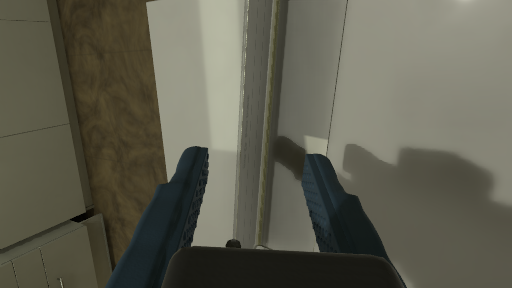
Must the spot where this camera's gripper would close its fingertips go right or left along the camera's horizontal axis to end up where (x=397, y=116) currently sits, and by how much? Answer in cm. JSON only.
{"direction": "right", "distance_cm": 8.1}

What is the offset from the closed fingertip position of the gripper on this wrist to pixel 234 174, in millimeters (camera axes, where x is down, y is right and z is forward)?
(13, -17, 106)

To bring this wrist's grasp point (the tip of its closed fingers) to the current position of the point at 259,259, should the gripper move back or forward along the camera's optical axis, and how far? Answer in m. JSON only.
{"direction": "back", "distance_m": 0.121}

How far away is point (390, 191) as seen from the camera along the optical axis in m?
0.215

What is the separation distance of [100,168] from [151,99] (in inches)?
26.11

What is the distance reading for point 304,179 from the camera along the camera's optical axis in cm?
16.4

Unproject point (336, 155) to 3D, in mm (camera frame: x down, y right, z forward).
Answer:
(7, 52, 228)

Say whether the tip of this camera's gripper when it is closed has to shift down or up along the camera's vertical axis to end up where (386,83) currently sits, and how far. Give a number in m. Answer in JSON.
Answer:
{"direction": "up", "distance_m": 0.045}

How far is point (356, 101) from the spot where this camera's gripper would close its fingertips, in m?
0.083

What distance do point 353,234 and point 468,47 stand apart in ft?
0.424

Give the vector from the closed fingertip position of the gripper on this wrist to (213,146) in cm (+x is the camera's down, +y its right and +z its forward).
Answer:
(-0.9, -3.4, 11.1)

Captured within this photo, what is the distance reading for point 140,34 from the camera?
66.70 inches

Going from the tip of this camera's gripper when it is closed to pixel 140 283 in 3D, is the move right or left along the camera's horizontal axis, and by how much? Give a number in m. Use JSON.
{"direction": "left", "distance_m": 0.027}

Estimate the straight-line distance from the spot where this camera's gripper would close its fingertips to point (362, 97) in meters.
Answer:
0.085

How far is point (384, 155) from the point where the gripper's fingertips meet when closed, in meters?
0.089

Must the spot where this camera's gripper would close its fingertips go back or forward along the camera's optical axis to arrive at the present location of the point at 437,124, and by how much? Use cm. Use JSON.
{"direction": "forward", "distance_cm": 2.5}

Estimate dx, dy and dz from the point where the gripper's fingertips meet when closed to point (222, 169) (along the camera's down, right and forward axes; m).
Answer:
(0.010, -0.027, 0.111)

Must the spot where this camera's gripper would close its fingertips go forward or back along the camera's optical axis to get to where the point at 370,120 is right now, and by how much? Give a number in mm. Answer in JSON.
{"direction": "forward", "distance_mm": 43}

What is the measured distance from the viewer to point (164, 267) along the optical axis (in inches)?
3.54

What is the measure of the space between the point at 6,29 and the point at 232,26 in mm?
1978
